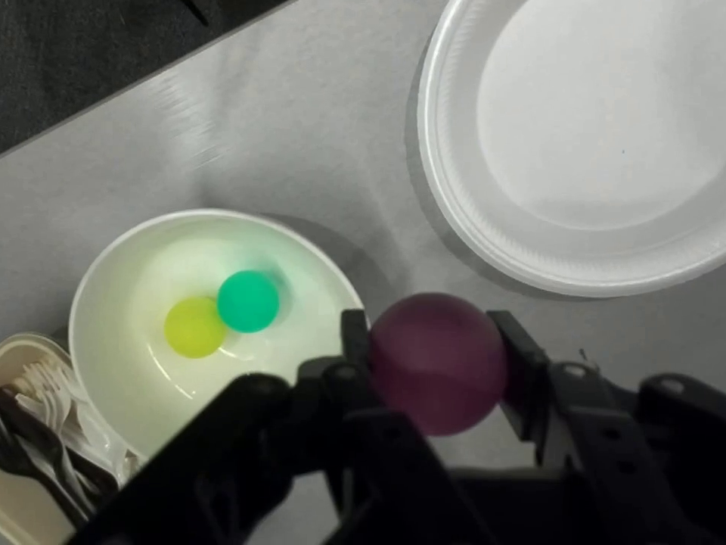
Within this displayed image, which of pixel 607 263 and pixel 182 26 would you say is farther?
pixel 182 26

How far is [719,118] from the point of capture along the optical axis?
0.333m

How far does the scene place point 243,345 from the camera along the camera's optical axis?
0.373m

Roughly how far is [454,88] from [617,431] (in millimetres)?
251

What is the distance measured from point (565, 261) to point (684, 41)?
0.440 ft

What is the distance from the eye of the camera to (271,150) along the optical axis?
13.46 inches

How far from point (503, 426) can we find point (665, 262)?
0.511 feet

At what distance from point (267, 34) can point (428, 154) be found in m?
0.116

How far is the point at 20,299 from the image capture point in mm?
372

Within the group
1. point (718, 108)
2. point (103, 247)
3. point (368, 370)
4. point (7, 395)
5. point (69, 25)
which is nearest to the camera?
point (368, 370)

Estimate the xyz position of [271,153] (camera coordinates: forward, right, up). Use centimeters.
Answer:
(34.3, -5.8, 7.4)

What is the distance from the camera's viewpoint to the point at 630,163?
1.122ft

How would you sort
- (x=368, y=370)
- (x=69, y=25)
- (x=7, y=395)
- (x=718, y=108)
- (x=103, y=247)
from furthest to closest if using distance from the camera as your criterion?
(x=69, y=25) → (x=7, y=395) → (x=103, y=247) → (x=718, y=108) → (x=368, y=370)

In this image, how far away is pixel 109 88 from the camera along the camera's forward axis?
1.052 metres

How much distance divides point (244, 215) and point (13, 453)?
0.909 feet

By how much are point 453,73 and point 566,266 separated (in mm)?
134

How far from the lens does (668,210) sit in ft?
1.151

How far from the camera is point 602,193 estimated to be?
1.141 ft

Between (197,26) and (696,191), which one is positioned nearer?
(696,191)

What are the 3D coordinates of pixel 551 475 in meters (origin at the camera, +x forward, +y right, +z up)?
(0.099, 0.032, -0.035)

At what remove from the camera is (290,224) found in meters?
0.359

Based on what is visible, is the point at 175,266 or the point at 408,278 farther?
the point at 408,278

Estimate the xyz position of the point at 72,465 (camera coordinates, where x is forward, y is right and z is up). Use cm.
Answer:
(40.7, -22.1, -14.7)
